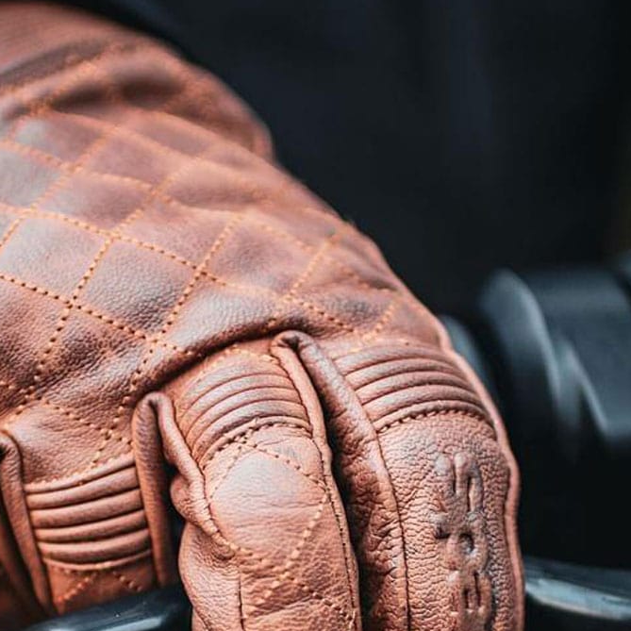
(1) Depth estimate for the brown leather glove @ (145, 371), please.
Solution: Approximately 32.9 cm.
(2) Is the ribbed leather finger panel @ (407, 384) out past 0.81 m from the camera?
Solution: No.
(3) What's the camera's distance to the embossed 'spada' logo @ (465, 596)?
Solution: Approximately 31.9 cm.
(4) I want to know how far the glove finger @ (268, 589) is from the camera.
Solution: Approximately 31.0 cm.
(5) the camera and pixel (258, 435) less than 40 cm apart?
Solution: Yes.
